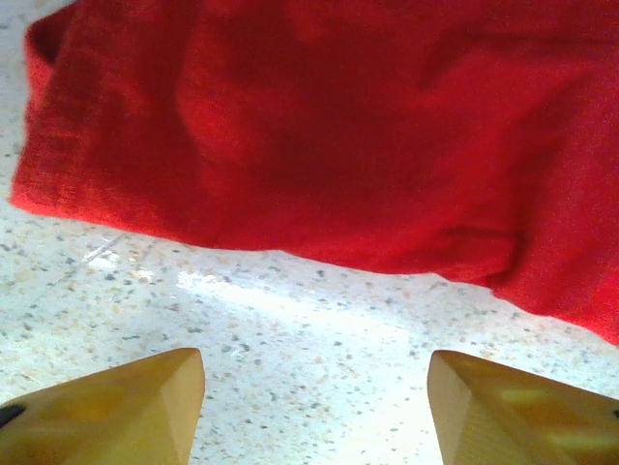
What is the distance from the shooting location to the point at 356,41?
4.00 inches

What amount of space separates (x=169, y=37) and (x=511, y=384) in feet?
0.351

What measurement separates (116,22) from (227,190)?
0.159 feet

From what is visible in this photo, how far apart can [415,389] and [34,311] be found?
6.50 inches

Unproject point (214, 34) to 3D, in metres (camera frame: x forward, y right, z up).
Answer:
(0.094, -0.024, 0.049)

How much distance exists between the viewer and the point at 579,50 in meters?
0.110

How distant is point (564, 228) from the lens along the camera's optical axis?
129mm

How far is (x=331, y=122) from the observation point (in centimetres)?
10.8

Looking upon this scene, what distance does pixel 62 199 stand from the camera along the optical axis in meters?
0.095

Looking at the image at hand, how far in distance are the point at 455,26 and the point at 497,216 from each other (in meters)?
0.063

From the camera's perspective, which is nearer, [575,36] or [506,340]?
[575,36]

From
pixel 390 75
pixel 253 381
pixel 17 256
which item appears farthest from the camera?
pixel 253 381

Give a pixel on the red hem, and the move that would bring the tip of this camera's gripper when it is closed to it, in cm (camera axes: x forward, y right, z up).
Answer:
(60, 145), offset (-0.4, -6.1, 5.5)

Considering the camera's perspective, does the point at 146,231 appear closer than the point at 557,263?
Yes

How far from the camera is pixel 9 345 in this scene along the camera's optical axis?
13.8 cm

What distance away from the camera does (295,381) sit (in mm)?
167

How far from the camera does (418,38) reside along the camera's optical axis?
0.105 metres

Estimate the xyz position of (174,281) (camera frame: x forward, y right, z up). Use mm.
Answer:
(140, -50, -18)
